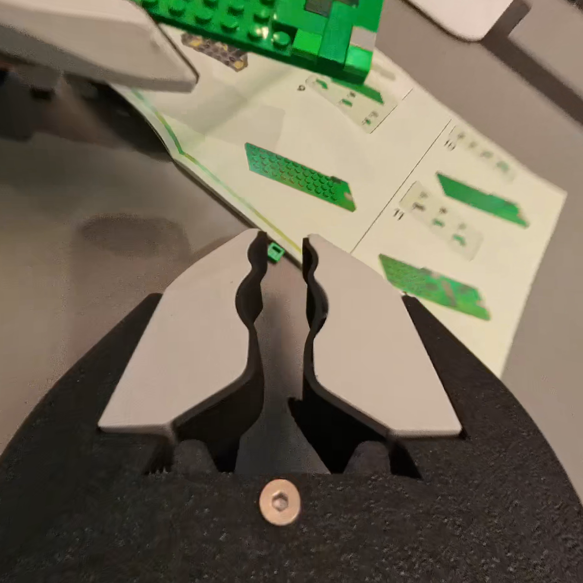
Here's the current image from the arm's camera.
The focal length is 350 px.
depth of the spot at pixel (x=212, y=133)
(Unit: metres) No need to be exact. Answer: 0.18
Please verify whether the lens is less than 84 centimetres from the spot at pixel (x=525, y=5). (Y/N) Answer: Y
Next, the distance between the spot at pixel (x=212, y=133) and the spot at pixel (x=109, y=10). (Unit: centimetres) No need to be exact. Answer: 10
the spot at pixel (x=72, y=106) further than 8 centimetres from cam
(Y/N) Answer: Y
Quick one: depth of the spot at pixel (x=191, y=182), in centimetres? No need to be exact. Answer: 17
